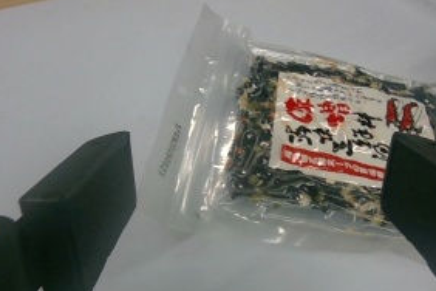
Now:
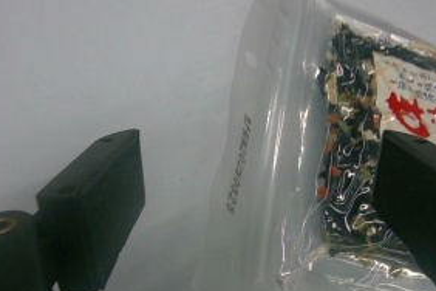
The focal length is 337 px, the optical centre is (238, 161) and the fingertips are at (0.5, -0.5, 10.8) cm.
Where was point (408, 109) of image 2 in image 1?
[301, 106]
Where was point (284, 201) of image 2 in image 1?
[202, 171]
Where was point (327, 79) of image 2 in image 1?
[240, 95]
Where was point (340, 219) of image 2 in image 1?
[237, 176]
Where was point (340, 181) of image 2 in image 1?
[242, 157]
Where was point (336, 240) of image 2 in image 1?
[235, 189]
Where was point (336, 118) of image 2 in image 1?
[244, 118]
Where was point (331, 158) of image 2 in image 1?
[236, 143]
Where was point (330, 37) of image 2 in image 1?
[248, 67]
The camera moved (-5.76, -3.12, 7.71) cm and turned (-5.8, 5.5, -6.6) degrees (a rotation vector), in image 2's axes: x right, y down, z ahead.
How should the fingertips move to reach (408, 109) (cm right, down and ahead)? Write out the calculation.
Same point in image 1: (301, 106)
Lens distortion: small
Without the rotation = (301, 106) rotated by (5.8, -5.5, 6.6) degrees = (277, 77)
Parallax in x = 277 - 408 = -131 px
Pixels from centre = 277 - 238 = 39 px
Depth = (focal length · move right - pixels from centre · move ahead) / parallax = (337 · (-5.76) - 39 · 7.71) / (-131) = (-1941.12 - 300.69) / (-131) = -2241.81 / (-131) = 17.1 cm
Right of the camera = (x - centre x) · depth / focal length = (408 - 238) · 17.1 / 337 = 8.6 cm
Down from the camera = (y - centre y) · depth / focal length = (109 - 161) · 17.1 / 337 = -2.6 cm
From the fingertips = (right, down, depth) - fingertips = (8.6, -2.6, 17.1) - (0.5, -0.5, 10.8) = (8.1, -2.1, 6.3) cm
Between the fingers? no
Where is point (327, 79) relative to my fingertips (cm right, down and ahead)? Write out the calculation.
Same point in image 1: (240, 95)
Lens distortion: small
Without the rotation = (240, 95) rotated by (5.8, -5.5, 6.6) degrees = (217, 57)
Parallax in x = 217 - 327 = -110 px
Pixels from centre = 217 - 238 = -21 px
Depth = (focal length · move right - pixels from centre · move ahead) / parallax = (337 · (-5.76) - (-21) · 7.71) / (-110) = (-1941.12 - (-161.91)) / (-110) = -1779.21 / (-110) = 16.2 cm
Right of the camera = (x - centre x) · depth / focal length = (327 - 238) · 16.2 / 337 = 4.3 cm
Down from the camera = (y - centre y) · depth / focal length = (79 - 161) · 16.2 / 337 = -3.9 cm
From the fingertips = (right, down, depth) - fingertips = (4.3, -3.9, 16.2) - (0.5, -0.5, 10.8) = (3.8, -3.4, 5.4) cm
Between the fingers? no
